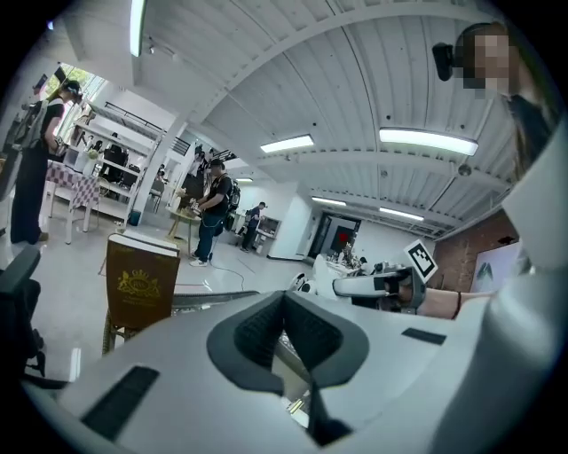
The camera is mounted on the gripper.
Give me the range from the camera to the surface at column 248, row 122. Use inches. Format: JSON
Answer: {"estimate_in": 92.1}
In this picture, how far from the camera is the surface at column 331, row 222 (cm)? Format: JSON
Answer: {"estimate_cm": 503.7}
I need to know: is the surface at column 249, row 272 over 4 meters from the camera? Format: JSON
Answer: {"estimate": false}
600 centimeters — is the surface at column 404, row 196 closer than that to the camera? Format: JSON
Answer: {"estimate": true}
